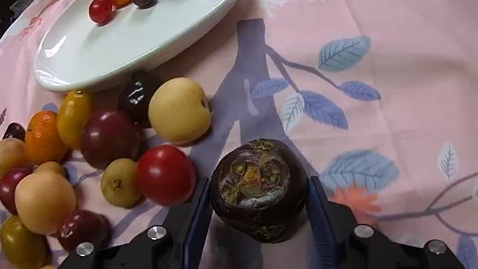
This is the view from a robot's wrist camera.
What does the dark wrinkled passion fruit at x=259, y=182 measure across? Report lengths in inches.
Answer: roughly 1.6 inches
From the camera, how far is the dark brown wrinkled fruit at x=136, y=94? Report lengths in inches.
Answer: roughly 6.0 inches
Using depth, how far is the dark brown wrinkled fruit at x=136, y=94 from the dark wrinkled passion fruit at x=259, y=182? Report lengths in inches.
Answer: roughly 4.0 inches
